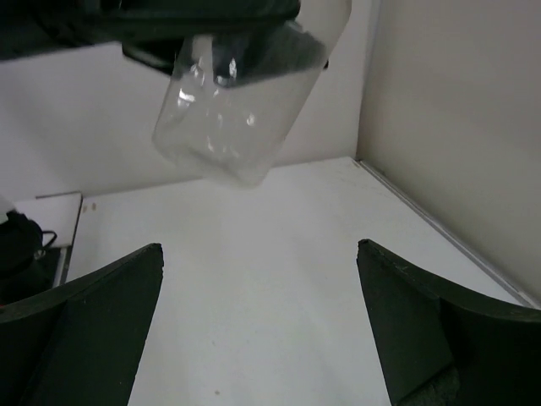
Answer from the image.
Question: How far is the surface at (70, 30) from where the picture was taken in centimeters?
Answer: 19.6 centimeters.

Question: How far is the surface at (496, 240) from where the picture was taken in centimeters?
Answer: 61.7 centimeters.

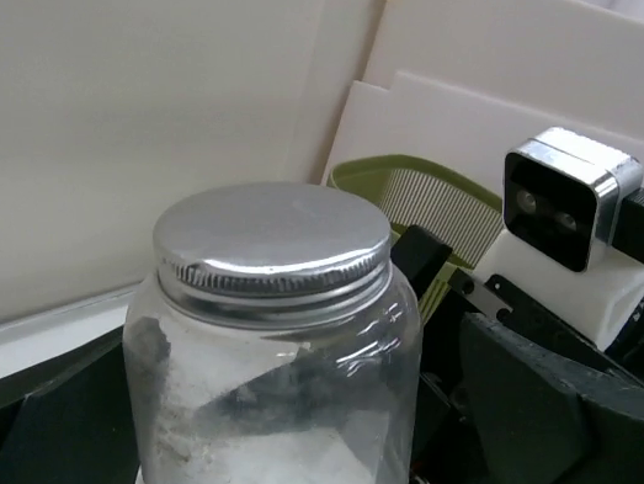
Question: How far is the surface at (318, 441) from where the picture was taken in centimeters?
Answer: 10.6 centimeters.

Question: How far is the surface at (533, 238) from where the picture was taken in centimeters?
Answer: 18.8 centimeters.

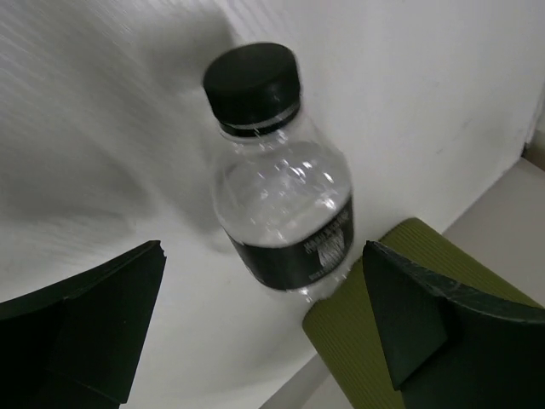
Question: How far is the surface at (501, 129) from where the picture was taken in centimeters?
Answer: 36.7 centimeters.

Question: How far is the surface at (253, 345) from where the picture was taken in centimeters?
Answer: 34.9 centimeters.

